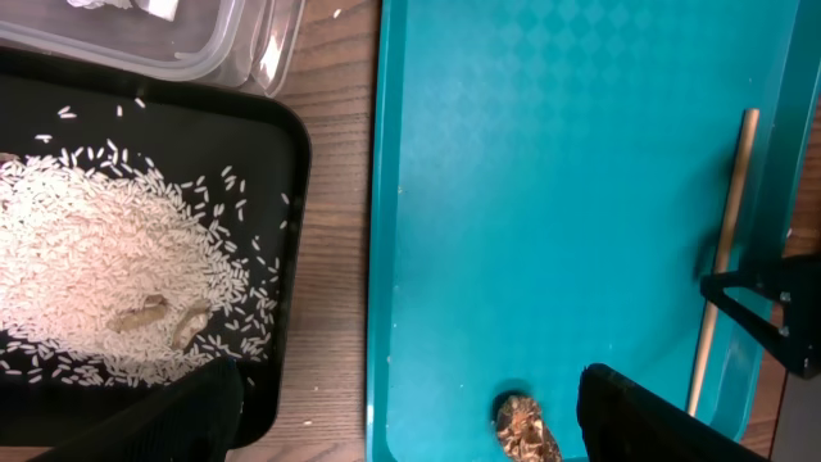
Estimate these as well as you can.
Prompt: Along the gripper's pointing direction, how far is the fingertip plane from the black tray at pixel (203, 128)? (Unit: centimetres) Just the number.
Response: 15.7

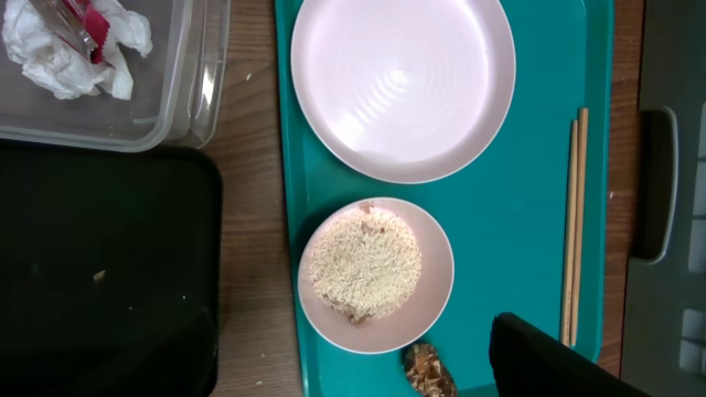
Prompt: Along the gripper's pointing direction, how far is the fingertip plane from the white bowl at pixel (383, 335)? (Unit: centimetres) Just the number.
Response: 14.0

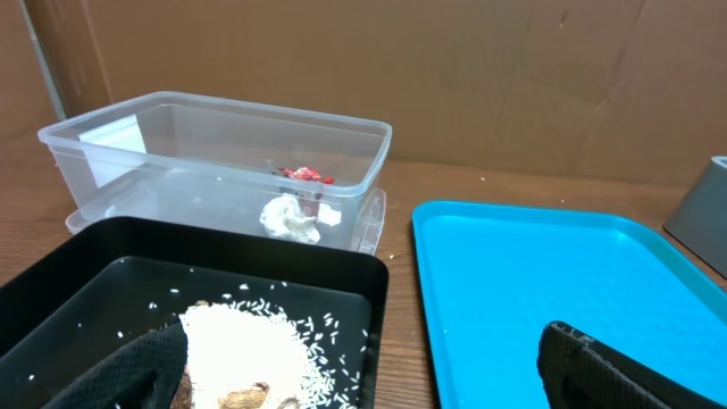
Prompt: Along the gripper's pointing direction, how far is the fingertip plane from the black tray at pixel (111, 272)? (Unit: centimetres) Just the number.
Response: 20.0

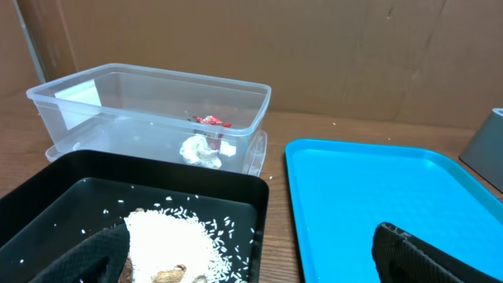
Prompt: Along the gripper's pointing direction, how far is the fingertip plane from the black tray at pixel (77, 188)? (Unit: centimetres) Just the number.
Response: 20.0

